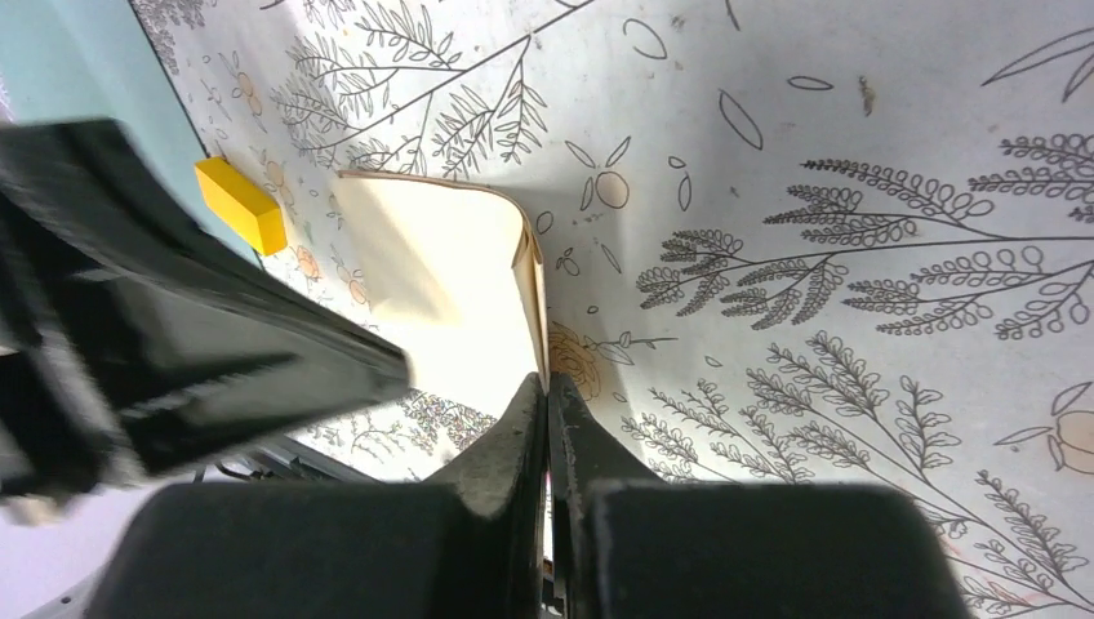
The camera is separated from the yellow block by 250 mm.
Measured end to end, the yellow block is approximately 56 mm.
